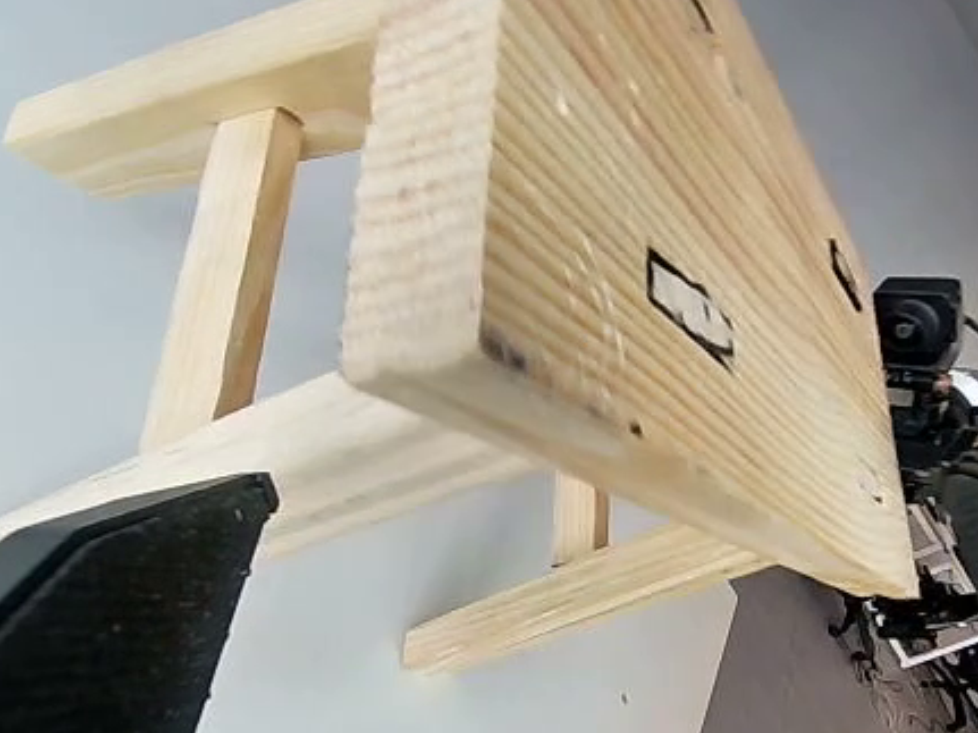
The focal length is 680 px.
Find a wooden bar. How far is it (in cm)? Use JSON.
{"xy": [230, 266], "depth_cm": 15.6}
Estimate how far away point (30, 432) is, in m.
0.252
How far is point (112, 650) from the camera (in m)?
0.067
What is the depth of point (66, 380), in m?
0.273
